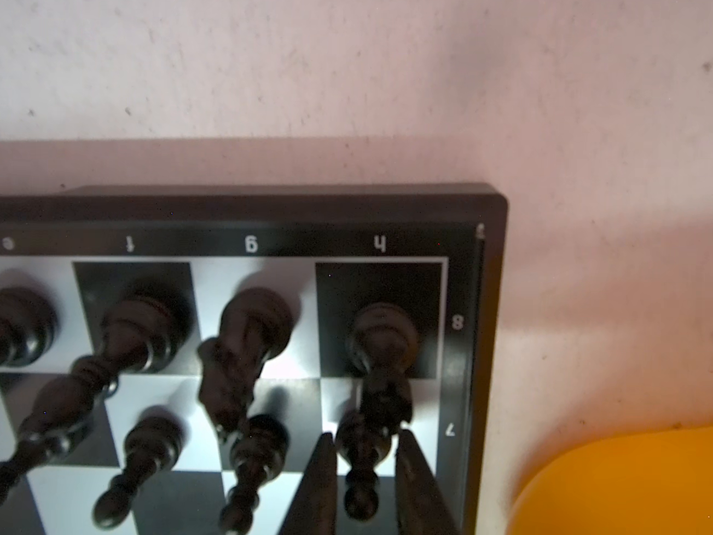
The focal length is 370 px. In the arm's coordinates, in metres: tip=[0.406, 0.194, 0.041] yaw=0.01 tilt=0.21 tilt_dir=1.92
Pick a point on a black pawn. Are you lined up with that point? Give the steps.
Black pawn: pixel (152, 439)
Where the gripper would land: (357, 451)
Offset right in the image ≈ -0.057 m
Offset up in the image ≈ -0.004 m
Image right, in the arm's axes = (cos(yaw), sin(yaw)) = (cos(0.01), sin(0.01)) = (1.000, 0.010)
Image up, in the arm's axes = (-sin(yaw), cos(yaw)) = (-0.010, 1.000)
Move = offset right * image right + offset up * image up = -0.057 * (1.000, 0.010) + (-0.004) * (-0.010, 1.000) = (-0.057, -0.005) m
New position = tip + move = (0.406, 0.194) + (-0.057, -0.005) = (0.349, 0.189) m
Length of the move = sqrt((-0.057)^2 + (-0.005)^2) = 0.057 m
Lined up (within 0.02 m)? 0.057 >= 0.02, so no
